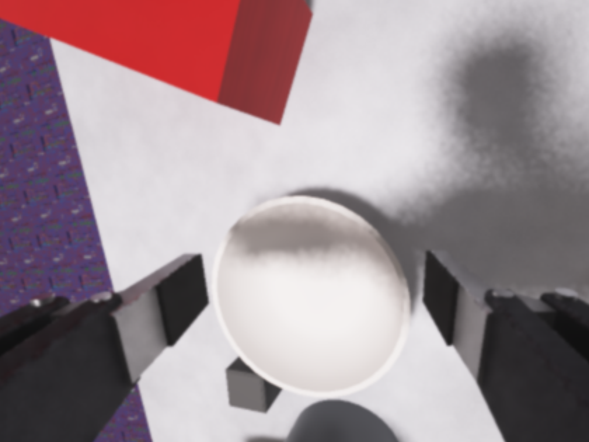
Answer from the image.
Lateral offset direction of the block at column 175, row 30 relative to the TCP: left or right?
With respect to the fingers, the block at column 175, row 30 is located on the left.
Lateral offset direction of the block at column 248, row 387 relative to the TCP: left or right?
With respect to the fingers, the block at column 248, row 387 is located on the left.
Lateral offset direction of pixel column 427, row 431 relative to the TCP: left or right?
With respect to the fingers, pixel column 427, row 431 is located on the right.
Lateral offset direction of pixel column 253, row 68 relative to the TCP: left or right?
With respect to the fingers, pixel column 253, row 68 is located on the left.
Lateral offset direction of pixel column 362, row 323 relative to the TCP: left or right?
With respect to the fingers, pixel column 362, row 323 is located on the right.
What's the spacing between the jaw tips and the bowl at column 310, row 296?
The bowl at column 310, row 296 sits 6.6 centimetres from the gripper's fingertips.
